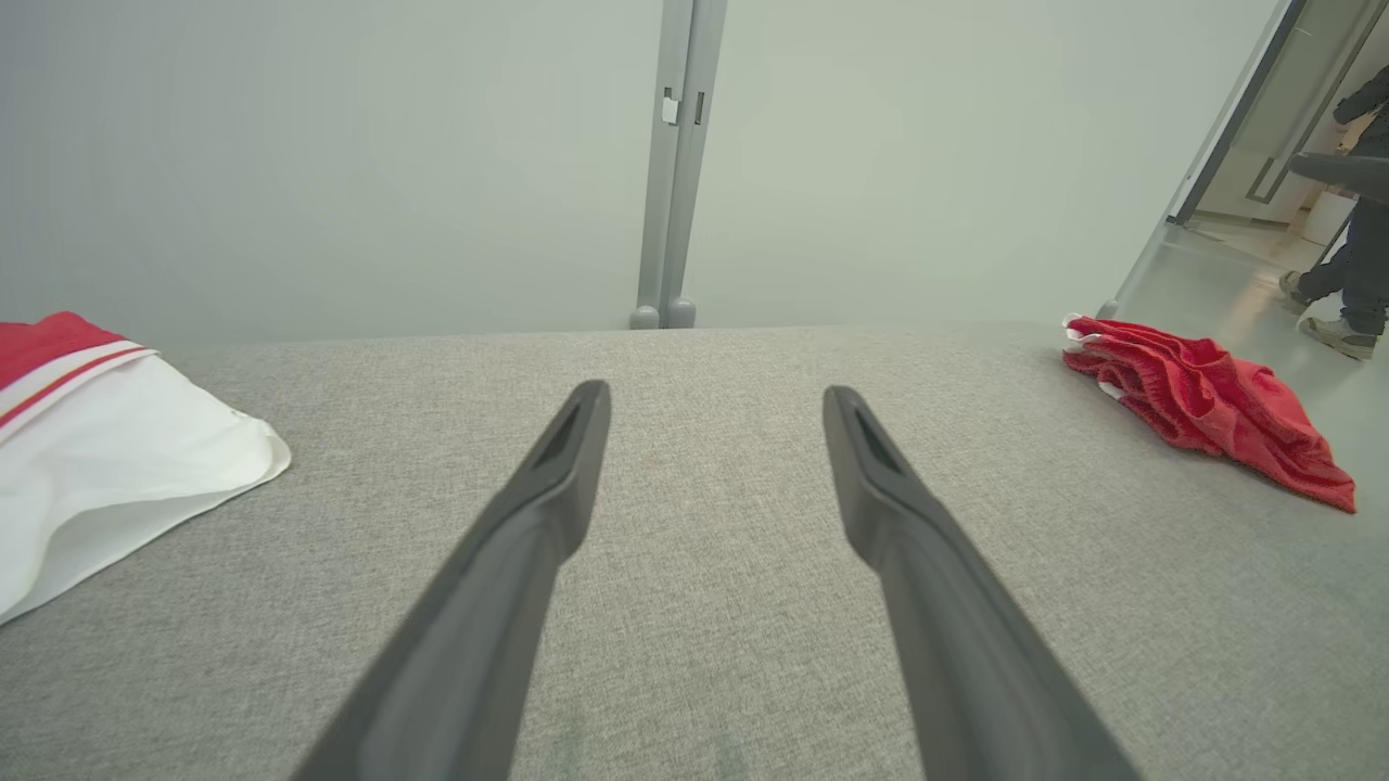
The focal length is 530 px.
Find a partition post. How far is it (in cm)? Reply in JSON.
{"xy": [674, 164], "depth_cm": 61.2}
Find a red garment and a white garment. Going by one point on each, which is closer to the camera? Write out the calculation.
Red garment: at (1203, 407), depth ≈ 31.5 cm
White garment: at (110, 468), depth ≈ 18.5 cm
Depths: 18.5 < 31.5
Closer: white garment
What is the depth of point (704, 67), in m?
0.57
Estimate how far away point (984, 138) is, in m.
0.73
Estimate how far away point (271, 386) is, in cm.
26.3
